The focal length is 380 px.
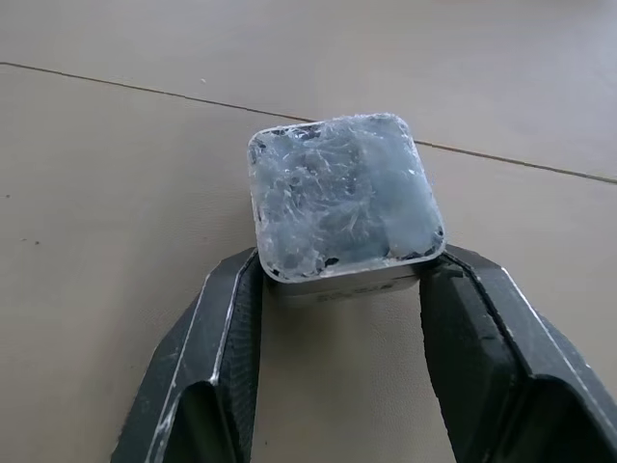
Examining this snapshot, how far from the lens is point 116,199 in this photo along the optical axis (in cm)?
11.7

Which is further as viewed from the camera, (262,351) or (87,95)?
(87,95)

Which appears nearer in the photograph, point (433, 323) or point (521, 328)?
point (521, 328)

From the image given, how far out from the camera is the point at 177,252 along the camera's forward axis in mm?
109

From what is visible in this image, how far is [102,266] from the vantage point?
0.353 ft

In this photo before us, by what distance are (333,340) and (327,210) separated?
0.03m

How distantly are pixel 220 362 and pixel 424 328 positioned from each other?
5.2cm

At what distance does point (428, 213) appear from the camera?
87 mm

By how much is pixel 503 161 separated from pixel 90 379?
14.2 cm

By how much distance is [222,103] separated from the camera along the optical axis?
0.448ft

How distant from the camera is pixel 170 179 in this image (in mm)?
121

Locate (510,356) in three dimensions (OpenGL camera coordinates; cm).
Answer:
(3.2, -2.0, -5.9)

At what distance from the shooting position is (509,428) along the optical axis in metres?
0.06

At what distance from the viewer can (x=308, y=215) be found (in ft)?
0.29

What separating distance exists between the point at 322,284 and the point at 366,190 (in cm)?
2.5

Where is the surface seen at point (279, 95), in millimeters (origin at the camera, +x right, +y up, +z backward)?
(-9, 48, -138)

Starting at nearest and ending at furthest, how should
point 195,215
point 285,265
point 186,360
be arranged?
point 186,360 → point 285,265 → point 195,215

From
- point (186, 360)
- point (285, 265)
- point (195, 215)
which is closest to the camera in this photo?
point (186, 360)

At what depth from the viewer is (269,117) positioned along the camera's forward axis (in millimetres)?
138

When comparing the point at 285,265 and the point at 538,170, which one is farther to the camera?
the point at 538,170

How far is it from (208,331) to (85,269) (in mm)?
62

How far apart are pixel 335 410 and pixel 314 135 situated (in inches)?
2.62

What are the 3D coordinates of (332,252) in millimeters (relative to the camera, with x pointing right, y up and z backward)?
(6, -5, -84)
